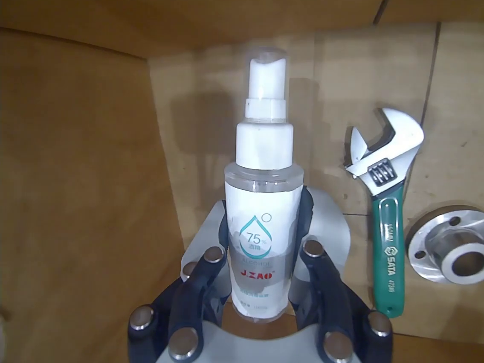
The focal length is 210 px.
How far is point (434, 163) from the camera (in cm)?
11.8
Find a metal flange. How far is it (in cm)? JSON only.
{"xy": [456, 250], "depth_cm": 10.9}
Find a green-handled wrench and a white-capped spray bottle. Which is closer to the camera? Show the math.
Green-handled wrench: pixel (386, 227), depth ≈ 12.9 cm
White-capped spray bottle: pixel (262, 191), depth ≈ 9.4 cm
Compare the depths: 9.4 < 12.9
Closer: white-capped spray bottle
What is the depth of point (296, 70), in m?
0.12
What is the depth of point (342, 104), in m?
0.12
